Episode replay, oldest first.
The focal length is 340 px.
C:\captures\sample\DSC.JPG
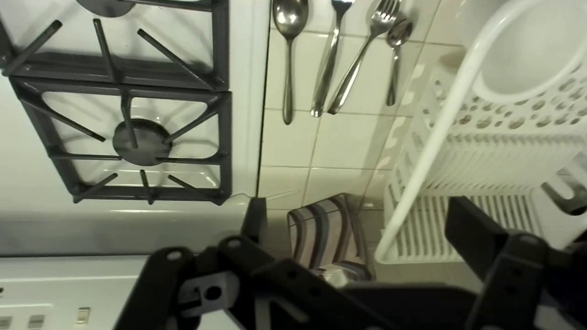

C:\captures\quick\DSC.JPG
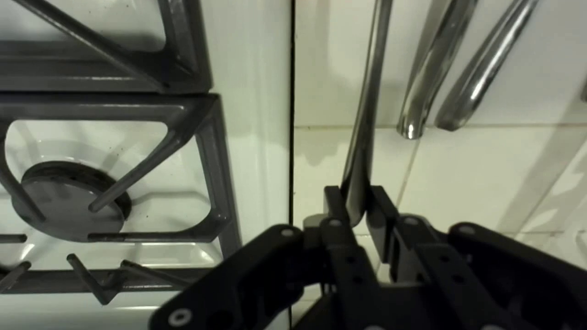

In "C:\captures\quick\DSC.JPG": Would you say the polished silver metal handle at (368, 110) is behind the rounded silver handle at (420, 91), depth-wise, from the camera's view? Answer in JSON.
{"answer": false}
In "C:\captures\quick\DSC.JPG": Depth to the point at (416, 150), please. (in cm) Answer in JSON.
{"answer_cm": 22.8}
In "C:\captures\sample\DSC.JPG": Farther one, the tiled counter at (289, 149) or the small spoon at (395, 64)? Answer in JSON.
{"answer": "tiled counter"}
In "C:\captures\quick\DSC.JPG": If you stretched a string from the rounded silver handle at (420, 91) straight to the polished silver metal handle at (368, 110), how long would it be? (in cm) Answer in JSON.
{"answer_cm": 6.6}
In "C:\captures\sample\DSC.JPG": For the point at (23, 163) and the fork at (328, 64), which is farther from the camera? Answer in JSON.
{"answer": "point at (23, 163)"}
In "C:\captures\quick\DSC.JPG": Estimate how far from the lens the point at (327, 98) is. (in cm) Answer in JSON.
{"answer_cm": 20.0}
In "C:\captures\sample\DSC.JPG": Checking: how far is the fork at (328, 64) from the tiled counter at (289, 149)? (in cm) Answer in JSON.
{"answer_cm": 15.4}
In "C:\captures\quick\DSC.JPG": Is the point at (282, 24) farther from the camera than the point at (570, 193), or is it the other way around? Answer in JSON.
{"answer": "point at (570, 193)"}
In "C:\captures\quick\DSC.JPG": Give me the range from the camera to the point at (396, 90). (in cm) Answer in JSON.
{"answer_cm": 19.7}
